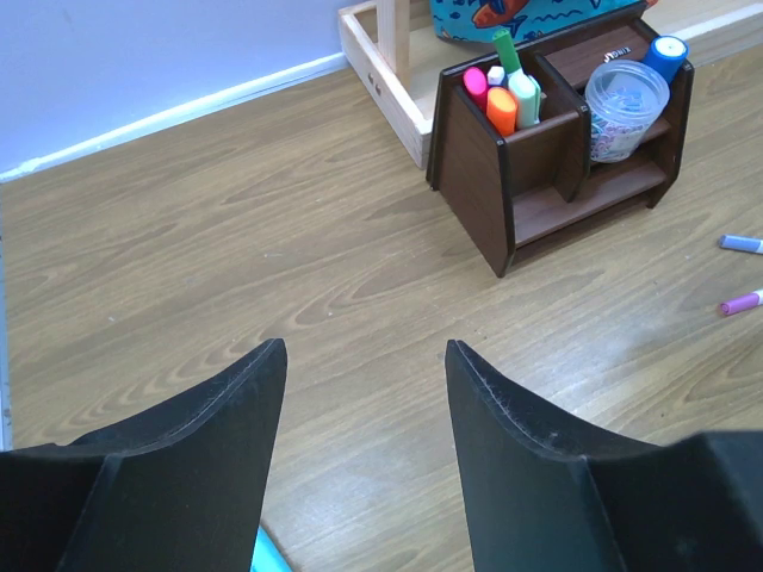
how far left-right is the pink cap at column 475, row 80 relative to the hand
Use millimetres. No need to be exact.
Right: 76 millimetres
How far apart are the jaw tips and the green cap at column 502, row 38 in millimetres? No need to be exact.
292 millimetres
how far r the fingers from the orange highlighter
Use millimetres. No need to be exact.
257 millimetres
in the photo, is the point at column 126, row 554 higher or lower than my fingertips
Lower
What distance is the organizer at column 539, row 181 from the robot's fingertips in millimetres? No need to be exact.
329 millimetres
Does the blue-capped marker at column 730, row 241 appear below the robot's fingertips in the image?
No
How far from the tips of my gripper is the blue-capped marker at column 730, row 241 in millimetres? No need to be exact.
445 millimetres
